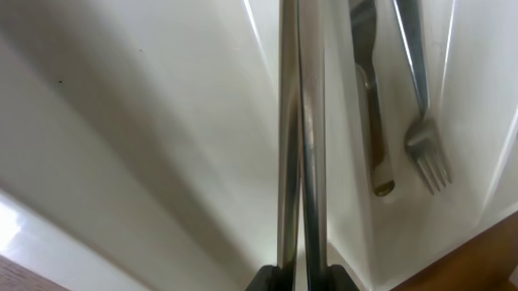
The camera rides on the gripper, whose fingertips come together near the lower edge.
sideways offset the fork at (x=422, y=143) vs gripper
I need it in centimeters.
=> Should be 8.2 cm right.
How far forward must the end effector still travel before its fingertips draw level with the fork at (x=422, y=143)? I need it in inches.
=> About 5.6 in.
